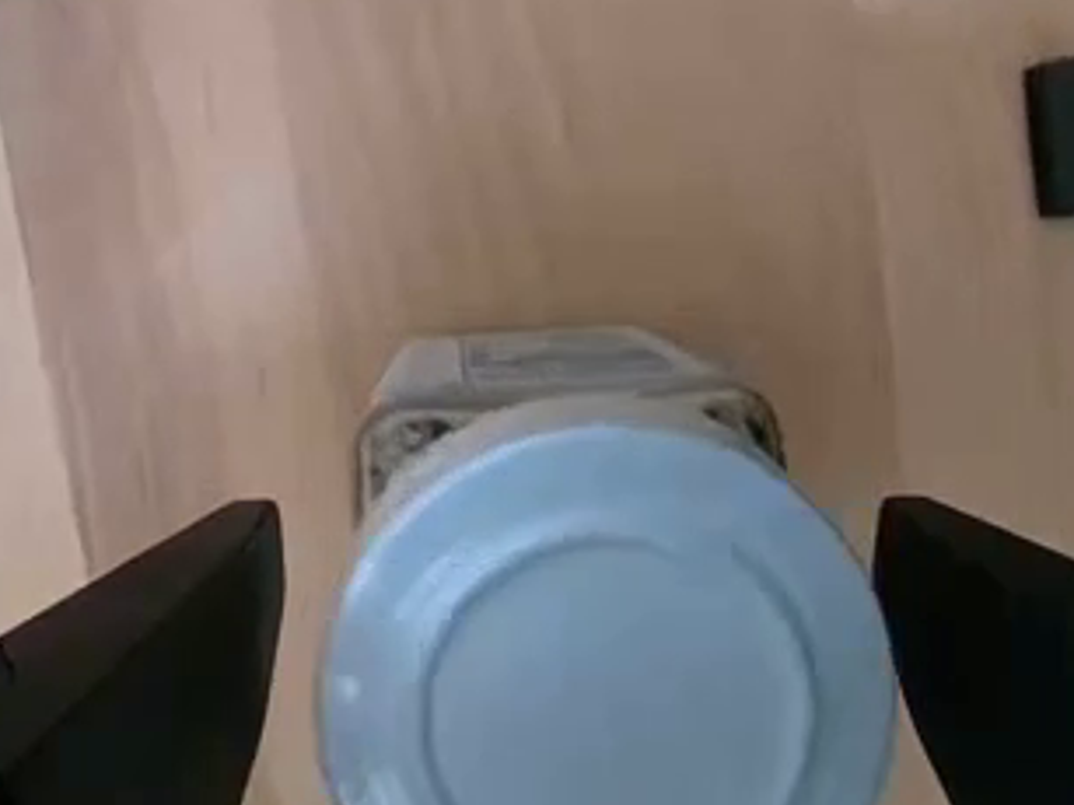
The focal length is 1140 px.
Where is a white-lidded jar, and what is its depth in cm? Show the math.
Pixel: (610, 680)
Edge pixels: (327, 654), (886, 654)
Span in the image = 886 - 327 = 559 px
Real span: about 4.2 cm
Depth = focal length * real span / span in the image = 1140 * 4.2 / 559 = 8.6 cm
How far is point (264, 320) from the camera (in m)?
0.187
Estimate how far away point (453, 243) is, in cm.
18.6
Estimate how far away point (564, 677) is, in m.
0.085
